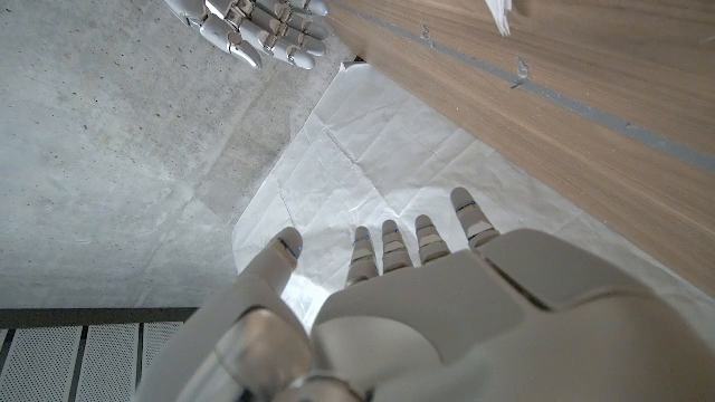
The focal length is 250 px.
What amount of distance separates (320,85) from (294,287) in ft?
2.415

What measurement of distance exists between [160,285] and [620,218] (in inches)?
65.62

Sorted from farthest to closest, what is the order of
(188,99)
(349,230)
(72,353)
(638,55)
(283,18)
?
(72,353) → (188,99) → (349,230) → (283,18) → (638,55)

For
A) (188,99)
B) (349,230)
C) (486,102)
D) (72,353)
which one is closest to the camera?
(486,102)

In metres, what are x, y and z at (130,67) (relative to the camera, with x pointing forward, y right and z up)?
(0.728, -0.650, 0.378)

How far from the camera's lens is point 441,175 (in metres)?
0.589

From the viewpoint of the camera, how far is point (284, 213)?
96.2 centimetres

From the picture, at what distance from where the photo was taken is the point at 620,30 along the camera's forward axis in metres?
0.167

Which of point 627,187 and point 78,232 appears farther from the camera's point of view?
point 78,232

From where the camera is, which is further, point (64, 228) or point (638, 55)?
point (64, 228)

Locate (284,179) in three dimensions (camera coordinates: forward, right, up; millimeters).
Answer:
(1033, -281, 109)

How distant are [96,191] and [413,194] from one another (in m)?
1.081

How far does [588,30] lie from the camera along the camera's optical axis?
0.604 ft

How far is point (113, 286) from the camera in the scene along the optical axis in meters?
1.138

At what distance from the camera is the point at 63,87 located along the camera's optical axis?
0.684 meters

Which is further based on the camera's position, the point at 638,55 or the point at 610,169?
the point at 610,169

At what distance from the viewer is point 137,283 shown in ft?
3.903

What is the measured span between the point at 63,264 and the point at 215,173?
2.122ft

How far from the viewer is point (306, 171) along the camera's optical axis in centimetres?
95.0

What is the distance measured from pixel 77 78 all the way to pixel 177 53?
0.258 m

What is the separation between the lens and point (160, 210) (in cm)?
102.8

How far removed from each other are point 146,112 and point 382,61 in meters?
0.769

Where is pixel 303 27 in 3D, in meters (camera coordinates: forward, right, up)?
(0.299, -0.058, 0.199)
